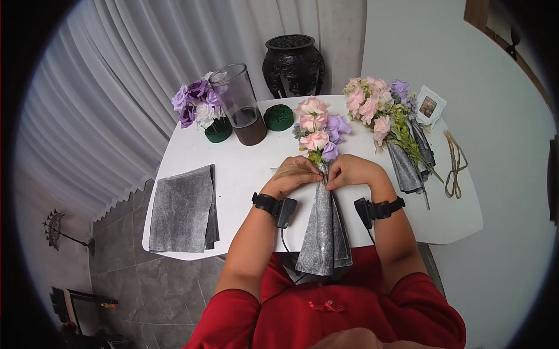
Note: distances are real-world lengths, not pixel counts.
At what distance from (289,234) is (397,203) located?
26.0cm

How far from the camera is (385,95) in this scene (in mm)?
515

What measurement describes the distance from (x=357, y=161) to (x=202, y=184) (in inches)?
17.29

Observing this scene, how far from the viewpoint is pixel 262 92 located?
1.131 metres

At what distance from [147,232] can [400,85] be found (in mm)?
1087

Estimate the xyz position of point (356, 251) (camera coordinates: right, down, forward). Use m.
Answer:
(0.308, 0.322, 0.718)

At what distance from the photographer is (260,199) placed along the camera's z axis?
39.4cm

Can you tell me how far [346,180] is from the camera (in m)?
0.363

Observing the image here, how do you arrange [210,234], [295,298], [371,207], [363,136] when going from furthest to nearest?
[363,136], [210,234], [371,207], [295,298]

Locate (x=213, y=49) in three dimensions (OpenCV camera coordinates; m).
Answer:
(-0.482, -0.844, 0.846)

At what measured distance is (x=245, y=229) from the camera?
37.0 cm

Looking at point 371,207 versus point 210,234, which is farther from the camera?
point 210,234

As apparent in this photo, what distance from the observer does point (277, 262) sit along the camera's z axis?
60.0cm

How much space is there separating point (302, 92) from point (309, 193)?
0.747 meters

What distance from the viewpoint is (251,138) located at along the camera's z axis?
54.2 cm

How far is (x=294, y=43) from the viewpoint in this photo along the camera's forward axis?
0.785 m

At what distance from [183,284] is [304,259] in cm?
124.3

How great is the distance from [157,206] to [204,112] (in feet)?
1.184

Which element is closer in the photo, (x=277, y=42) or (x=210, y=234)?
(x=210, y=234)

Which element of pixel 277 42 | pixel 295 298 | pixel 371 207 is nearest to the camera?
pixel 295 298

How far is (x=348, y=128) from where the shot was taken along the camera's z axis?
1.604ft

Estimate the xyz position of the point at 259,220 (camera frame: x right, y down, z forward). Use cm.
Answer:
(-6.1, 8.5, 37.3)

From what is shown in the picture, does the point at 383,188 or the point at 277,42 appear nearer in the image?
the point at 383,188
